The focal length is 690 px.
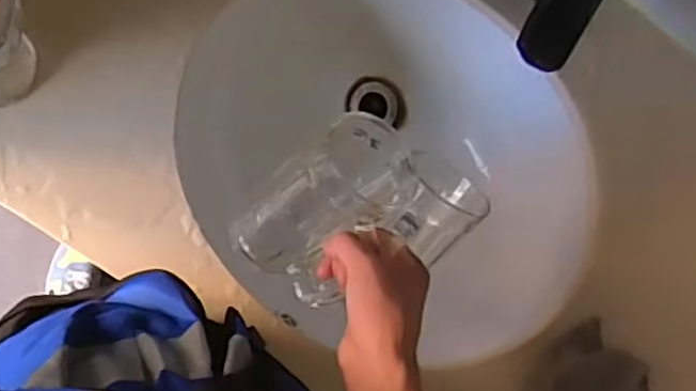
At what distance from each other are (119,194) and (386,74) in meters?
0.378

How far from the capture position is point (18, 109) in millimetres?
532

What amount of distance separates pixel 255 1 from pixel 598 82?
0.353 meters

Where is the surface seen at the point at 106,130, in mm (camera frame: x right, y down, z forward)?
(-208, -56, 563)

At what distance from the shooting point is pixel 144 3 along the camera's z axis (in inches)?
22.21

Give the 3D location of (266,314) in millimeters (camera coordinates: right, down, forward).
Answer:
(-76, 106, 611)

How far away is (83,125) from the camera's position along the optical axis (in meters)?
0.556

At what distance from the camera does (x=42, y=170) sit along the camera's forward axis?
1.763ft

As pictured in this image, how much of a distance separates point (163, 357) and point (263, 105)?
0.447 m

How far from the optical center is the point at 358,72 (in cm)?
81.9

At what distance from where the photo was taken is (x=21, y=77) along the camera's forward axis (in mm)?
531

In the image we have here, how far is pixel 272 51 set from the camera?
80.4 cm

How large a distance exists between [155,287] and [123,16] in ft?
0.795

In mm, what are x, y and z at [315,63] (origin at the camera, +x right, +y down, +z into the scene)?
(-45, -151, 814)

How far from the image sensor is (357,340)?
0.457 meters

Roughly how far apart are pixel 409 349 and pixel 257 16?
1.513ft

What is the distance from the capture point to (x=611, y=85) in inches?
29.84

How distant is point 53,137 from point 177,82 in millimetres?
116
